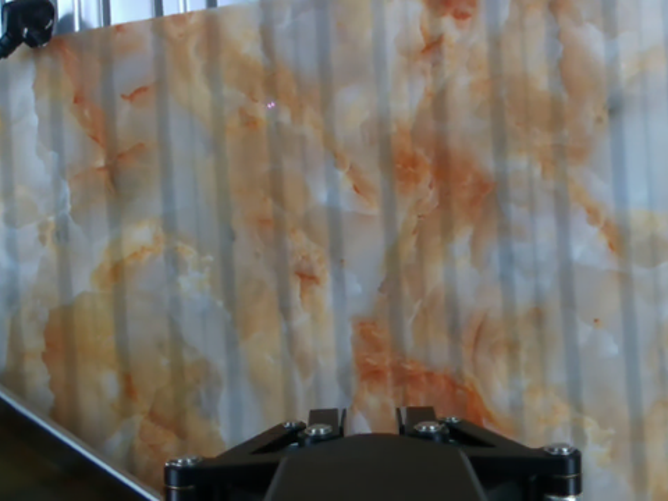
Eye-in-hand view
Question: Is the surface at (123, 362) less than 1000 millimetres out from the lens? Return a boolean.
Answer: True

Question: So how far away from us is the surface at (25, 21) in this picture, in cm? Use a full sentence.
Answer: From where the picture was taken, the surface at (25, 21) is about 45.7 centimetres away.

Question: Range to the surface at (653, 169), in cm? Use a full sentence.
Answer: Seen from the camera, the surface at (653, 169) lies at a depth of 42.3 centimetres.

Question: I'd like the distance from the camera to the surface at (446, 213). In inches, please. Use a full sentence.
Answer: In this image, the depth of the surface at (446, 213) is roughly 17.4 inches.

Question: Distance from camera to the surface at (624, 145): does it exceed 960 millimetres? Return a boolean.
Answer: False

